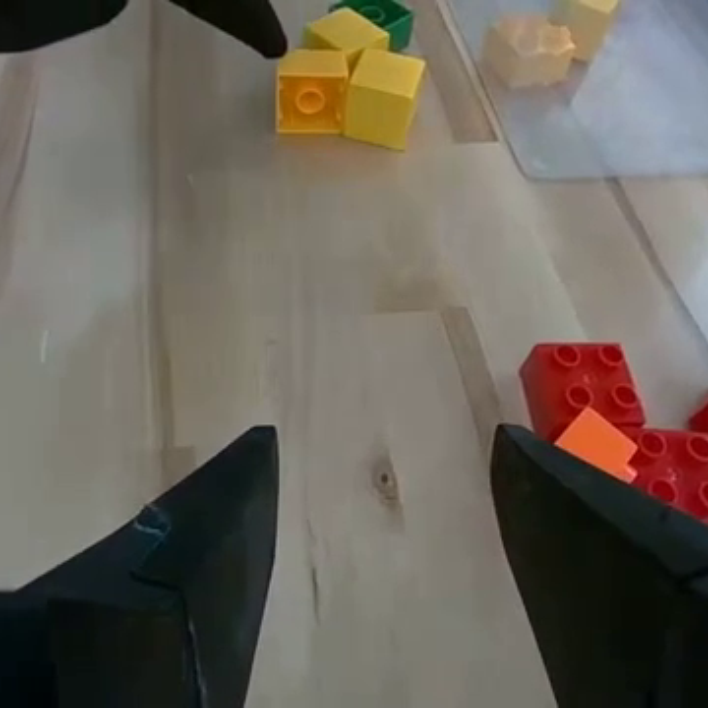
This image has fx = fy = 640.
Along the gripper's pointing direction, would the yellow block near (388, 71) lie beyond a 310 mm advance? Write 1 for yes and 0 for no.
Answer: 0
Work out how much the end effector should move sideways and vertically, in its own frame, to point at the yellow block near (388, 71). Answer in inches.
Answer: 0.4 in right; 2.9 in up.
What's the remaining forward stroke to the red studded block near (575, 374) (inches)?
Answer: 4.1 in.
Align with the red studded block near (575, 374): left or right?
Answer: Right.
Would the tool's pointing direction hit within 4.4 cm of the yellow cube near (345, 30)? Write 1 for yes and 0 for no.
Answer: 0
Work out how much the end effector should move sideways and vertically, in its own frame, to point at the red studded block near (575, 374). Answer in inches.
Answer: 2.7 in right; 1.1 in down.
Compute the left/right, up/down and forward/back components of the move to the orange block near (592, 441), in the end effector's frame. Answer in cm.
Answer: 6.5 cm right; 3.7 cm down; 7.4 cm forward.
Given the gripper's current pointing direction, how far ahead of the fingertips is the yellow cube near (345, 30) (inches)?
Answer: 9.5 in.
